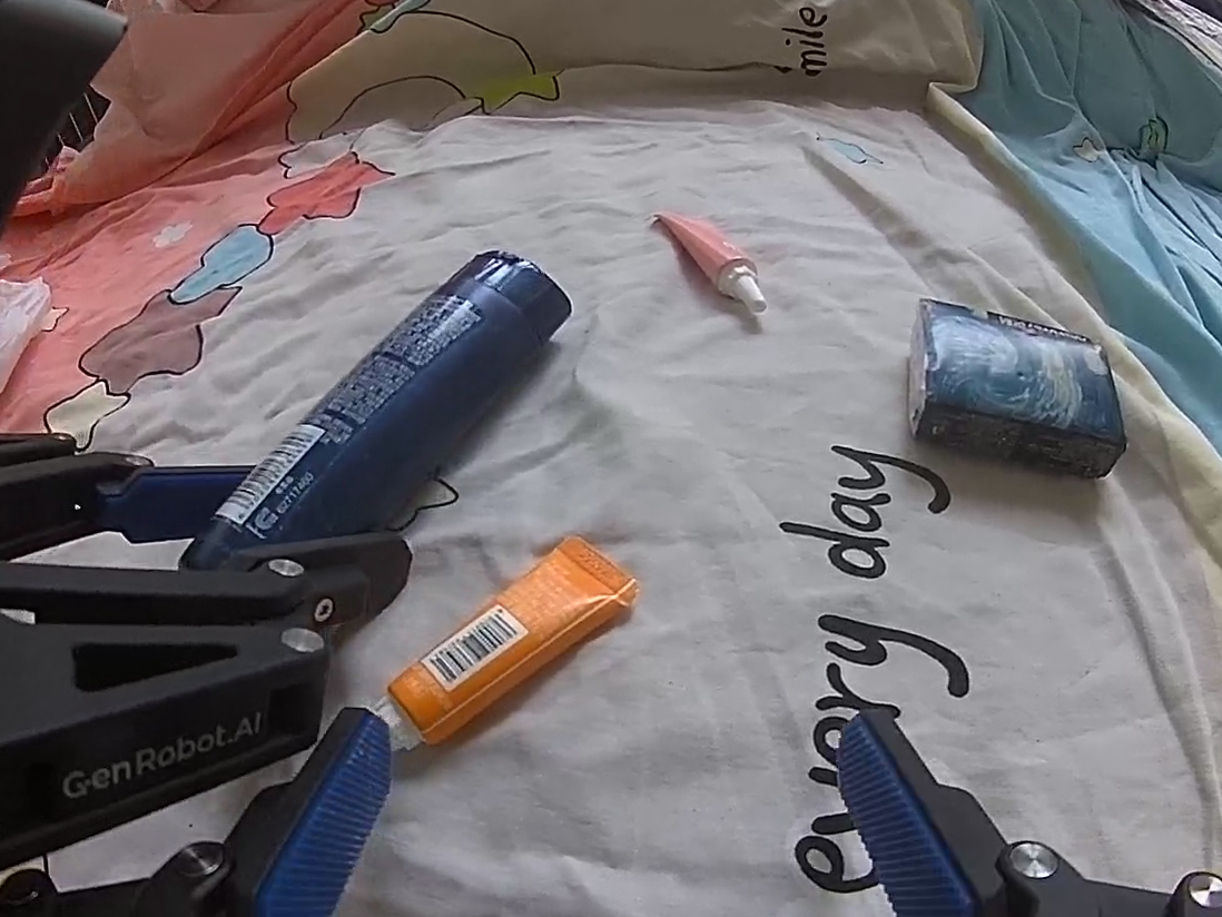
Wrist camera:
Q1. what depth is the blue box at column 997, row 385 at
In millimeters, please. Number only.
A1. 162

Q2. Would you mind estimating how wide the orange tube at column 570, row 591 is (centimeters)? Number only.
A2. 1.8

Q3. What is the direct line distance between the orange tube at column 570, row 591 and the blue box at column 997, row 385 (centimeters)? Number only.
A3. 12.6

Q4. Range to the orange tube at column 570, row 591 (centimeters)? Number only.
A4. 14.8

